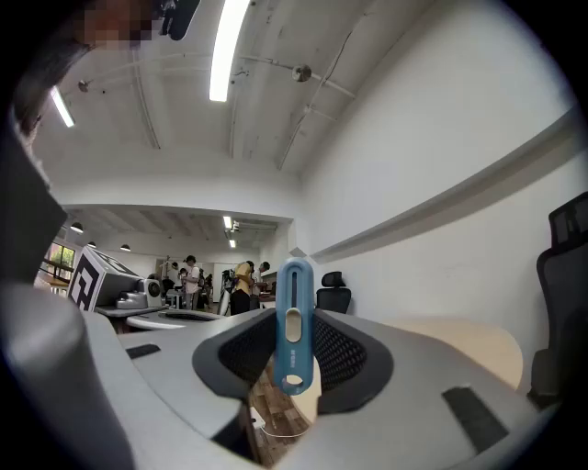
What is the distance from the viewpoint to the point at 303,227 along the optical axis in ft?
7.458

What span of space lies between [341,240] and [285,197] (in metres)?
1.366

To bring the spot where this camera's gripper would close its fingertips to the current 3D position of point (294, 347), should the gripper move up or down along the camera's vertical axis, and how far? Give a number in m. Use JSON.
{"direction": "down", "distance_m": 0.030}

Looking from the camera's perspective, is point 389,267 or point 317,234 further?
point 317,234

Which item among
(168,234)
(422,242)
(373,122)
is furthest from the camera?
(168,234)

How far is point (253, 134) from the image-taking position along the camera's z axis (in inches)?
76.52

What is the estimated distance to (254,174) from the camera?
2285mm

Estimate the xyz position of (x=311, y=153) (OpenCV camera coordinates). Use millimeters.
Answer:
(293, -1468, 2206)

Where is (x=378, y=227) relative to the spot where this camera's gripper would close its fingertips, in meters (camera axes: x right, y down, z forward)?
(0.709, -0.139, 0.953)

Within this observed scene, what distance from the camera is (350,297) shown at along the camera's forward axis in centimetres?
129.7

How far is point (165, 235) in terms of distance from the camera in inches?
177.84

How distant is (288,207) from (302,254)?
2.713 ft

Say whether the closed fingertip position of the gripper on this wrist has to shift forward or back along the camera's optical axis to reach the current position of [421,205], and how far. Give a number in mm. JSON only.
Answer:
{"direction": "forward", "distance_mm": 595}

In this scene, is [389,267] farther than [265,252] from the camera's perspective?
No

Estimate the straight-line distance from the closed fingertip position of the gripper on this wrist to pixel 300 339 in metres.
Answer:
0.031

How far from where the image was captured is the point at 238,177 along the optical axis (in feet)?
7.022

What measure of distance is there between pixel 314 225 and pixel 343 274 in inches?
31.62

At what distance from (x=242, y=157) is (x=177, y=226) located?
180.36 inches

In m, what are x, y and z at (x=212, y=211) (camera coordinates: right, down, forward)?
(-1.232, -0.387, 1.880)

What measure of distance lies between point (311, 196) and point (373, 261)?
137.1 cm

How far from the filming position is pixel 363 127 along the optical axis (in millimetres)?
1133

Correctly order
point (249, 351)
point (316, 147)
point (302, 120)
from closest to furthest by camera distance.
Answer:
point (249, 351) < point (302, 120) < point (316, 147)

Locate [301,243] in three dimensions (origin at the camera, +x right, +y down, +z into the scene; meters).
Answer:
(0.104, 0.099, 2.154)

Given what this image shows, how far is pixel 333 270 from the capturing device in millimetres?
1767

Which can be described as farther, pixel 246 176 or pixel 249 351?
pixel 246 176

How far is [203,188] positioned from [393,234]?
8.182ft

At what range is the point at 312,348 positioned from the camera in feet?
0.296
